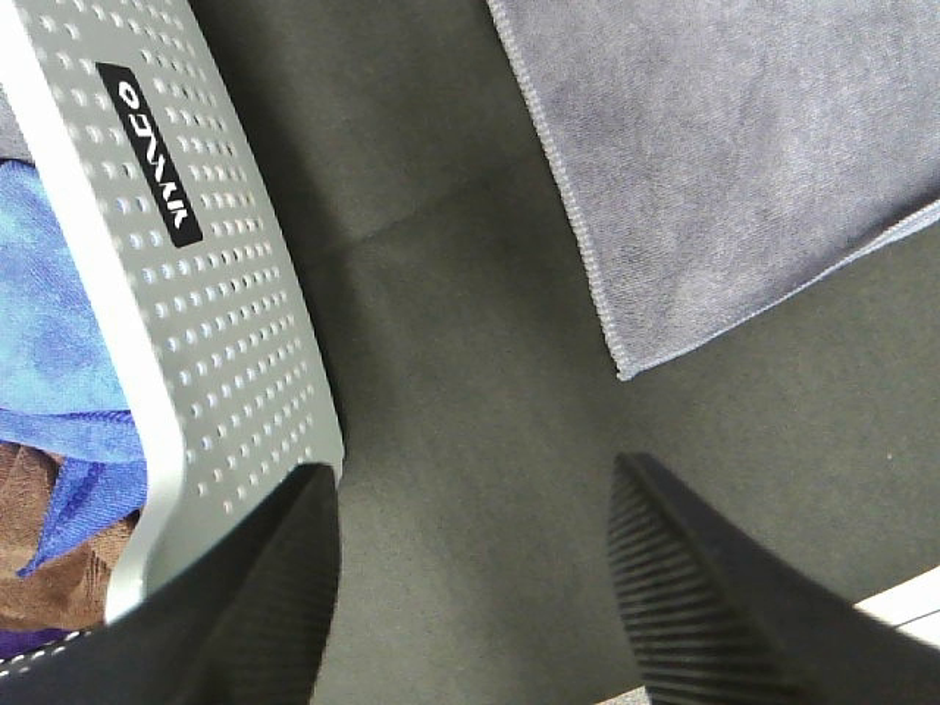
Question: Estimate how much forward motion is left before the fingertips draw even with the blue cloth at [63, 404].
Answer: 17.4 cm

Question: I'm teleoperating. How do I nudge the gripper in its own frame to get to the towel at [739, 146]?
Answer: 11.8 cm to the right, 3.2 cm up, 21.0 cm forward

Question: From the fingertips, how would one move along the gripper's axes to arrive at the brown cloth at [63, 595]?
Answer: 16.0 cm to the left, 13.6 cm down, 13.7 cm forward

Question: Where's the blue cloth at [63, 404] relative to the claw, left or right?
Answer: Left

